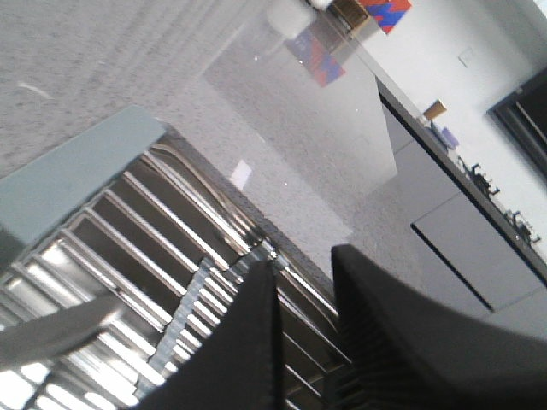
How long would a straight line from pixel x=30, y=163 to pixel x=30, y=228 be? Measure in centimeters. approx. 5.0 centimeters
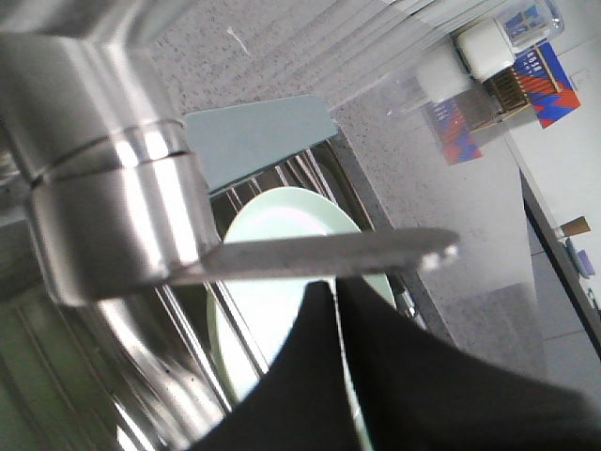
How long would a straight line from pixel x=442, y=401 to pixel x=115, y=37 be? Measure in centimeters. approx. 9.5 centimeters
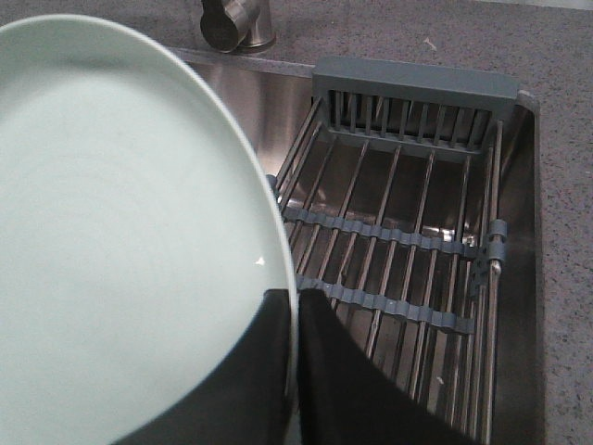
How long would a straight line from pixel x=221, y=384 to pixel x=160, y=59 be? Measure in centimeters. approx. 10.6 centimeters
